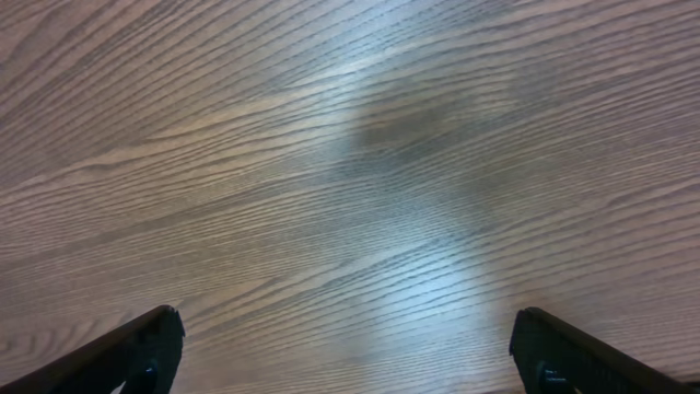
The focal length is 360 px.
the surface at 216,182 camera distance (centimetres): 32.3
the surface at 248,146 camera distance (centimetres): 30.8
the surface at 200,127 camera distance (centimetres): 30.8
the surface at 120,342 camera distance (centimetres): 7.0
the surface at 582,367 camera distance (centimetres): 6.9
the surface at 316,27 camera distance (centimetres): 27.0
